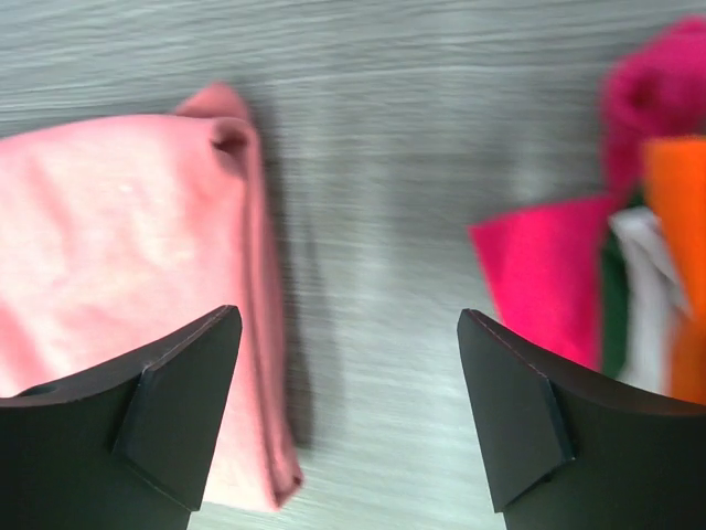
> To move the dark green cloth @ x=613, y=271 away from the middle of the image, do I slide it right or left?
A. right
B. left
A
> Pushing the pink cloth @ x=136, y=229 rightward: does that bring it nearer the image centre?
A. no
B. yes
B
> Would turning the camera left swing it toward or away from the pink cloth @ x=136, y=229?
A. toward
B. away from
A
